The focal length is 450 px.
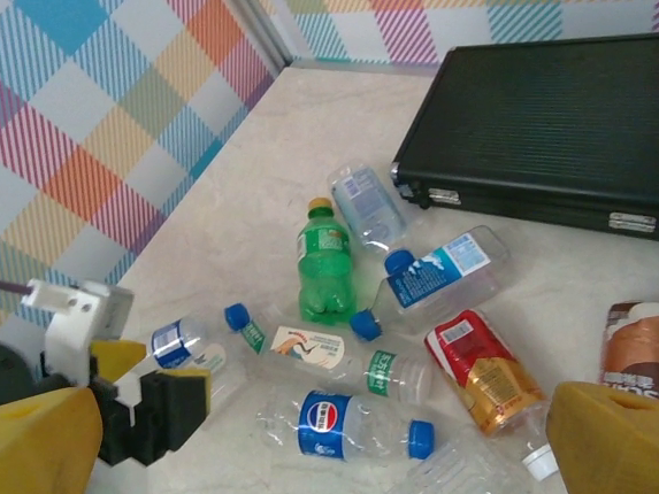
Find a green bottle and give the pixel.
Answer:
(323, 268)

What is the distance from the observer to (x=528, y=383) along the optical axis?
34.9cm

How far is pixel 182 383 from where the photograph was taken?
1.113ft

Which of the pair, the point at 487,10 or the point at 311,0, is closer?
the point at 487,10

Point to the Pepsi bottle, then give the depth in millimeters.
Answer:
(350,423), 384 millimeters

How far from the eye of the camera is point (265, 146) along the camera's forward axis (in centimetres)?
73.1

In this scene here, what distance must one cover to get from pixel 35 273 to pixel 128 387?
259 mm

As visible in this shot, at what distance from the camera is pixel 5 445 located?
0.066m

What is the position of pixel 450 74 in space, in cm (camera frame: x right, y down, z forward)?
(14.3, -20.6, 53.6)

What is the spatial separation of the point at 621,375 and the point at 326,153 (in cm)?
45.7

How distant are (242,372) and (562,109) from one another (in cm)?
43.8

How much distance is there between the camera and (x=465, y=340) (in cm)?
37.3

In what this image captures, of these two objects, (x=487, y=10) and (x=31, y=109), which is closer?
(x=487, y=10)

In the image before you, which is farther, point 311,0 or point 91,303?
point 311,0

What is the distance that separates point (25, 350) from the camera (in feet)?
2.276

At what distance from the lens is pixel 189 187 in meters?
0.827

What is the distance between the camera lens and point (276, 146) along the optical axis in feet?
2.352

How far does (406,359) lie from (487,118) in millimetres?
263

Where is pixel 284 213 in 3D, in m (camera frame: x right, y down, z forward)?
(-0.063, -0.047, 0.630)
